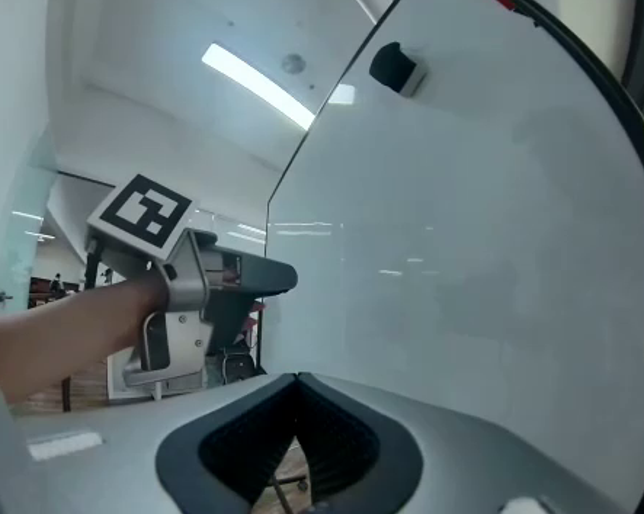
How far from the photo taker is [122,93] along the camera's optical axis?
1.69 metres

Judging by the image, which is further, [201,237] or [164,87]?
[164,87]

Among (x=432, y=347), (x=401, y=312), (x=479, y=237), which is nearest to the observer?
(x=479, y=237)

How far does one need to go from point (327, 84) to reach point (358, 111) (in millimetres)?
2272

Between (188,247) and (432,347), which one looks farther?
(432,347)

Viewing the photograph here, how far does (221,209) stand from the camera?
285.4 centimetres

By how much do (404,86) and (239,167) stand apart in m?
3.24

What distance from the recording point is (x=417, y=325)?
0.26m

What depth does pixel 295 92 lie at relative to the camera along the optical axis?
2151 mm

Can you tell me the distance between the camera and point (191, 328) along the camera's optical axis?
143mm

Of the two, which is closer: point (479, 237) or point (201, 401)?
point (201, 401)

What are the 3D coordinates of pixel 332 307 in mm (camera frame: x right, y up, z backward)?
(22, -104, -449)

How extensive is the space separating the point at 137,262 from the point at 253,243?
3.18 metres

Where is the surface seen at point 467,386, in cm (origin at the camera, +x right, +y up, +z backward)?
(15.0, -12.8, -18.3)

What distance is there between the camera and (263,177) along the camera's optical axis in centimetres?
333.6

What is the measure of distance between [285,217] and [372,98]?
547mm

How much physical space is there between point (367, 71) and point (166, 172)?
9.491ft

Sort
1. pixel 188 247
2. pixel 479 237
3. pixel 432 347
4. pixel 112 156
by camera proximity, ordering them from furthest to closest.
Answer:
1. pixel 112 156
2. pixel 432 347
3. pixel 479 237
4. pixel 188 247

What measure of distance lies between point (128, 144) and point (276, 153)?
2.07 m

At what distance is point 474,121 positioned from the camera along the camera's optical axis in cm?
20.3

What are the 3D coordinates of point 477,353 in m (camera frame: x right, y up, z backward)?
(0.154, -0.092, -0.184)

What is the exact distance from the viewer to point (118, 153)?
185.5 centimetres

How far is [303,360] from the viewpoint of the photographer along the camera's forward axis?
0.55m
